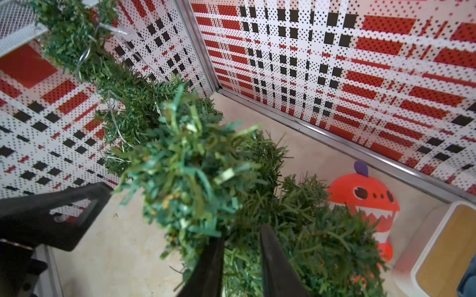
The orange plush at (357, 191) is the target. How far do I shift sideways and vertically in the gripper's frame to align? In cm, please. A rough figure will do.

right 22cm, down 12cm

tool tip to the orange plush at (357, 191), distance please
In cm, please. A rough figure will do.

about 31cm

